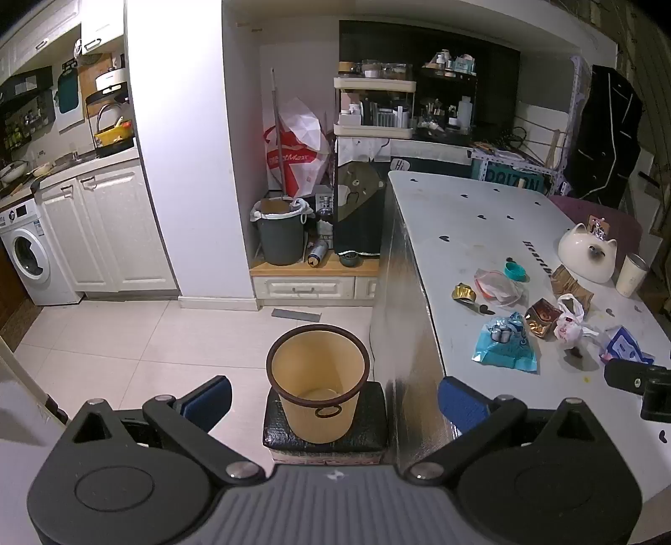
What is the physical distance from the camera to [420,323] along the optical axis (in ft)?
1.851

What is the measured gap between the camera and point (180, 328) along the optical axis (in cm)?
146.2

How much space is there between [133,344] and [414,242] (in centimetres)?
143.8

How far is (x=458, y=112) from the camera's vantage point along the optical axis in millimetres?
1073

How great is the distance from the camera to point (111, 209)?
119.5 centimetres

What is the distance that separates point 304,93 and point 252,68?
30.3cm

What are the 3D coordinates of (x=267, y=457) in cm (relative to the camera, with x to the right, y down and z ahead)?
(-24.1, 53.2, 100.2)

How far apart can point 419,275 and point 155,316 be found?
1.486 m

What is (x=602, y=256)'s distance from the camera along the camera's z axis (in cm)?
54.8

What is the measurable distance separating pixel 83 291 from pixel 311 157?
5.657 ft

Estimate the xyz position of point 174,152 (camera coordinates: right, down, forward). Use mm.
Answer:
(-648, -622, 1031)

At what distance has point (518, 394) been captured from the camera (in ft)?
1.239

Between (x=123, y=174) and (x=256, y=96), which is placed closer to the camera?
(x=123, y=174)

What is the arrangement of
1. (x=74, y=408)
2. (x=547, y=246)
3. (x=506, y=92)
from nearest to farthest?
(x=547, y=246) → (x=74, y=408) → (x=506, y=92)

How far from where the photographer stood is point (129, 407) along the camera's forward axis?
110.2 cm

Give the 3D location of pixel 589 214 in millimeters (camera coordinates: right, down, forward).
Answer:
(1093, -399, 981)

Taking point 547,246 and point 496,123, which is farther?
point 496,123

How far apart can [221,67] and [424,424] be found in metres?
1.228

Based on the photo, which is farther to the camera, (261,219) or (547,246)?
(261,219)

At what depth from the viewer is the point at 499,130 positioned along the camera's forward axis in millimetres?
1264

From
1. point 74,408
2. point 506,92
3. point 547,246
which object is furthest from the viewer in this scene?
point 506,92

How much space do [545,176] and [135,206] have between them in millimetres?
1867

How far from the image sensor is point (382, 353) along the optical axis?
1.046m
